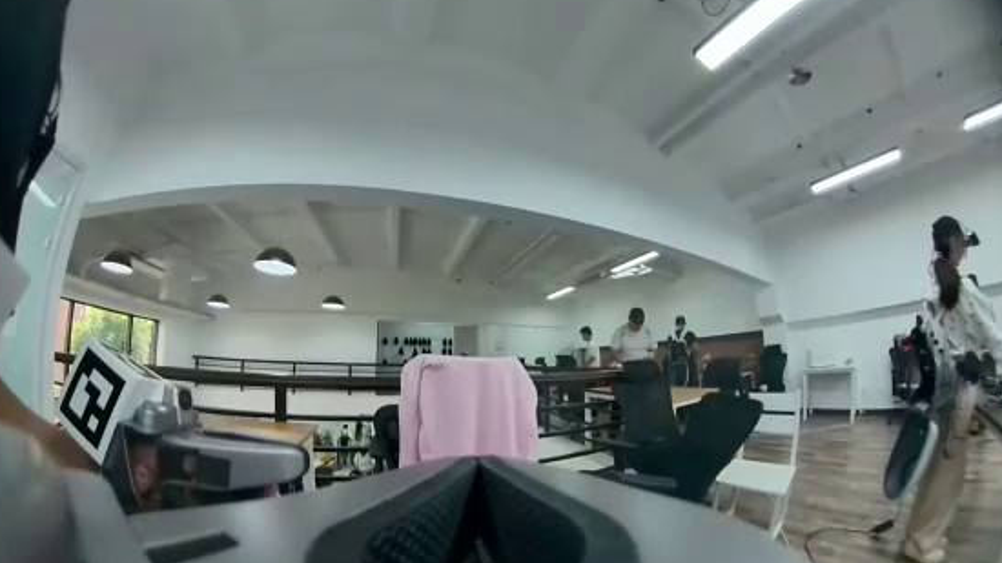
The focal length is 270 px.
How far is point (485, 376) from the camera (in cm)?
74.3
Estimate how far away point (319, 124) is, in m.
1.63
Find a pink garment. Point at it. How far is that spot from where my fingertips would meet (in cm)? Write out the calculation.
Where the fingertips would meet: pixel (458, 450), depth ≈ 10.7 cm
Pink garment: pixel (469, 409), depth ≈ 70.9 cm
Ahead = object depth - fingertip depth = 70.9 - 10.7 = 60.2 cm
Right of the fingertips ≈ -1.0 cm
Down from the fingertips ≈ 17.9 cm
Distance = √(ahead² + right² + down²) = √(60.2² + (-1.0)² + 17.9²) = 62.8 cm
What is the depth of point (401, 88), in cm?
187.8
